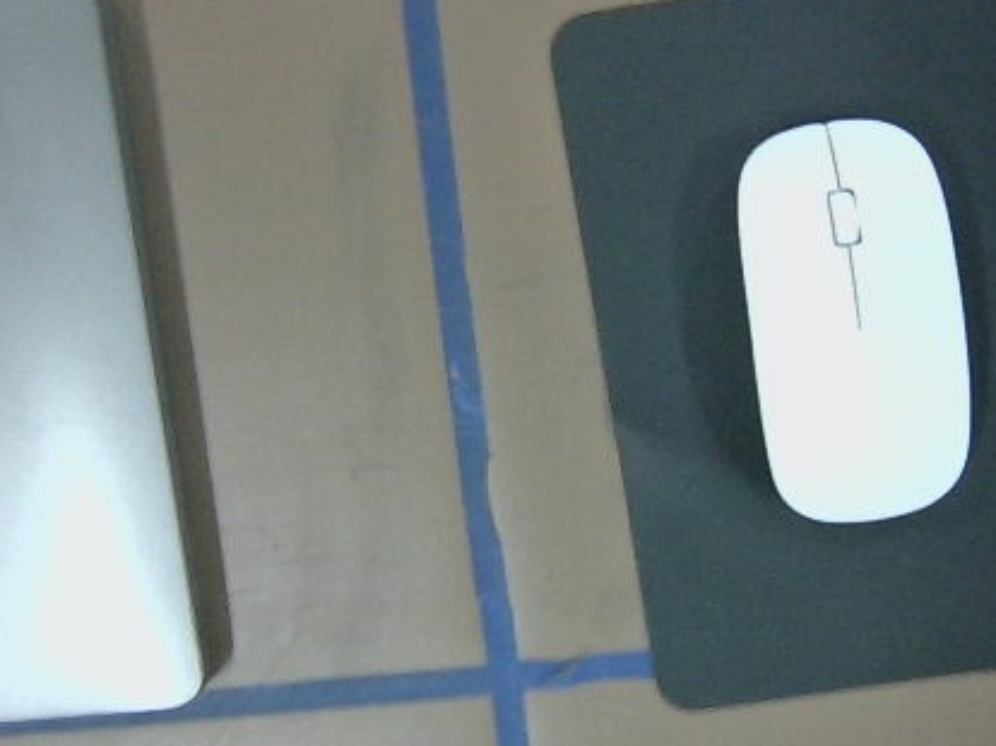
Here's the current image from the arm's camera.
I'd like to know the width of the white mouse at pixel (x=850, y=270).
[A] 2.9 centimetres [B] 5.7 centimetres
B
